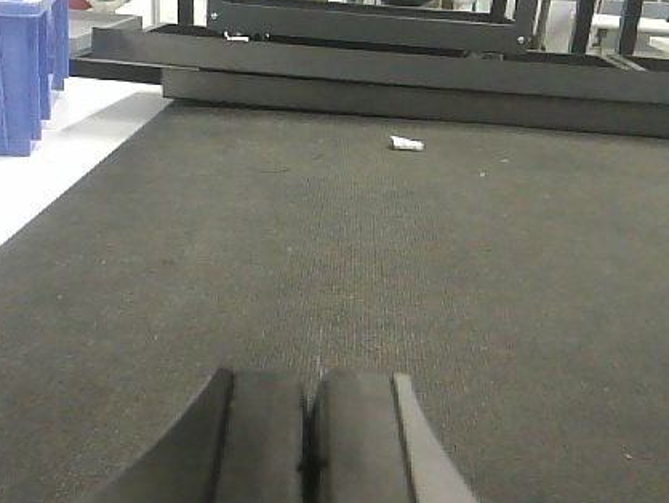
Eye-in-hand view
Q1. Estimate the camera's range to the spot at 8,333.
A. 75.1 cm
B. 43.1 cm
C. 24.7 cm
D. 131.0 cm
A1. B.

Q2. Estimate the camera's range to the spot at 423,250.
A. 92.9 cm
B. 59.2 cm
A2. B.

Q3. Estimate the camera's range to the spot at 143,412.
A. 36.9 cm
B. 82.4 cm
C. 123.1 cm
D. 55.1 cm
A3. A.

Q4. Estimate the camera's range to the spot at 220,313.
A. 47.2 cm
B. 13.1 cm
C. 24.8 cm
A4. A.

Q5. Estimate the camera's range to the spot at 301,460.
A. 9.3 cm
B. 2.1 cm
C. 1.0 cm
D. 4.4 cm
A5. A.

